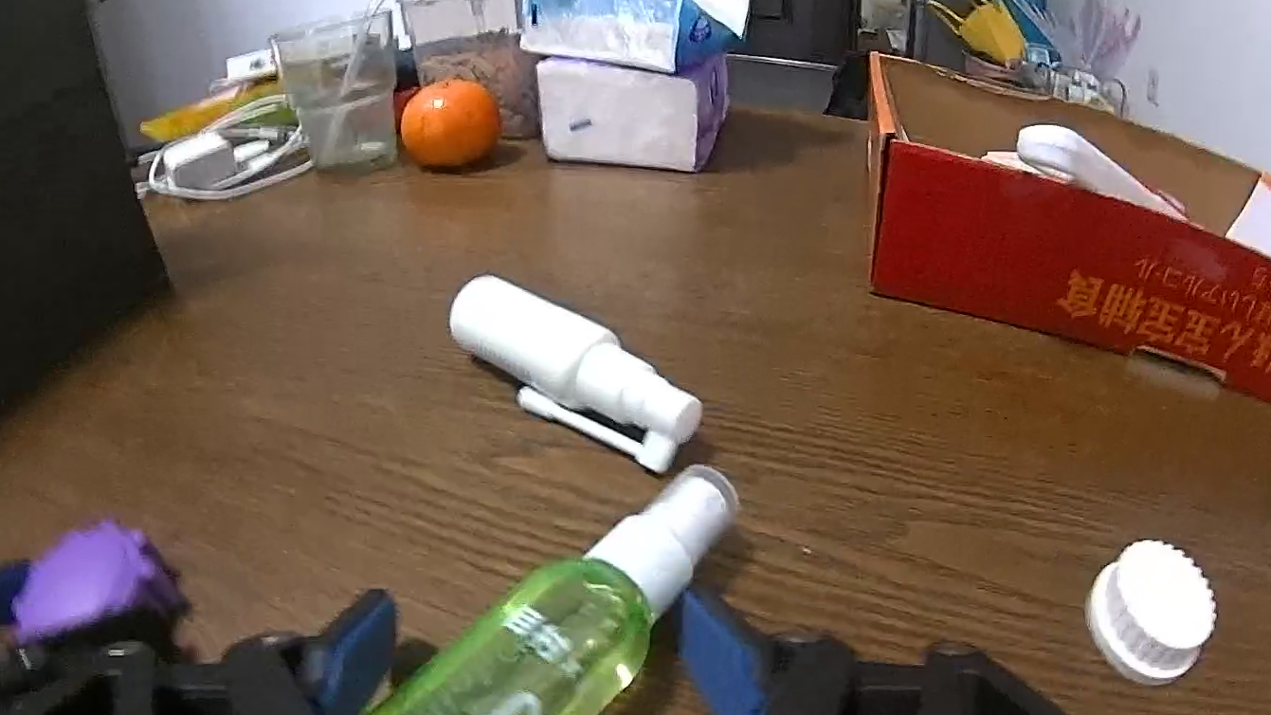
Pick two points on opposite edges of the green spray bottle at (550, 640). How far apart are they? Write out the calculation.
Actual size ≈ 2.7 cm
Edges: (510, 593), (606, 705)
Apparent size = √((606 - 510)² + (705 - 593)²) = 148 px
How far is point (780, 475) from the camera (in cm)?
20.6
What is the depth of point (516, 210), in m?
0.372
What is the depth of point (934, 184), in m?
0.233
